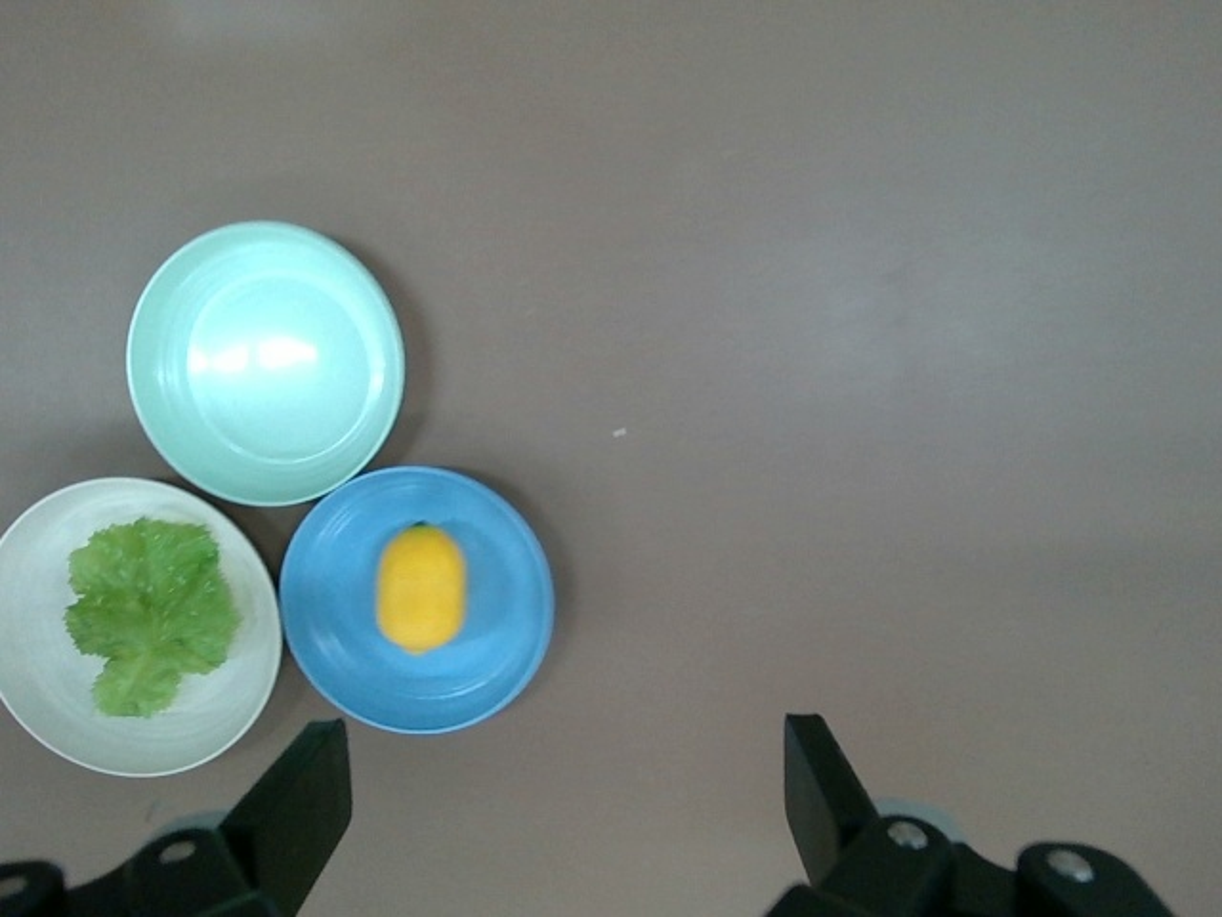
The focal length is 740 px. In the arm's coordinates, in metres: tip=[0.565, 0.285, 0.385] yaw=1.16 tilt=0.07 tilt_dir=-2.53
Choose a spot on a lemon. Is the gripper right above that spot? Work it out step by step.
Lemon: pixel (421, 589)
Where the gripper would land: (626, 501)
Gap right in the image ≈ -0.135 m
Gap up in the image ≈ -0.050 m
Image right, in the arm's axes = (cos(yaw), sin(yaw)) = (cos(1.16), sin(1.16)) = (0.399, 0.917)
Image up, in the arm's axes = (-sin(yaw), cos(yaw)) = (-0.917, 0.399)
Move = gap right × image right + gap up × image up = -0.135 × (0.399, 0.917) + (-0.050) × (-0.917, 0.399) = (-0.008, -0.144) m
Target = tip + move = (0.565, 0.285) + (-0.008, -0.144) = (0.557, 0.141) m
Distance to move = √((-0.008)² + (-0.144)²) = 0.144 m
Lined up (within 0.02 m)? 0.144 ≥ 0.02, so no
